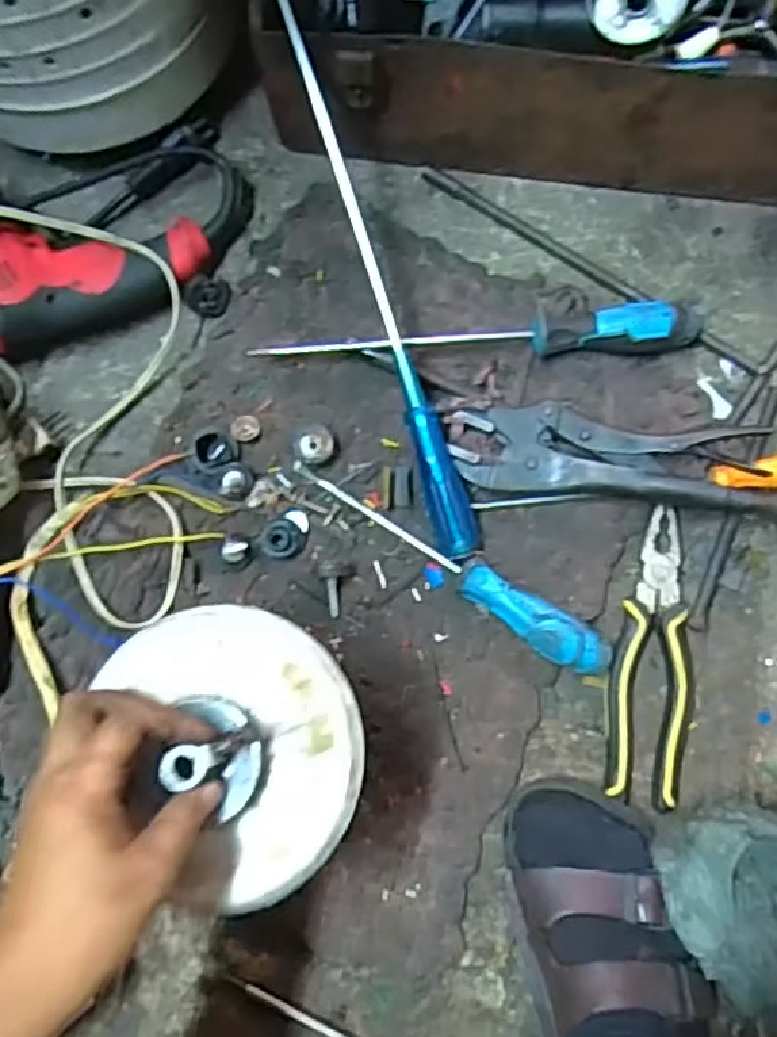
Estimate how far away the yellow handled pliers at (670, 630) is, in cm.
54.7
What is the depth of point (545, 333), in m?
0.556
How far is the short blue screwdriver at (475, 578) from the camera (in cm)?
55.3
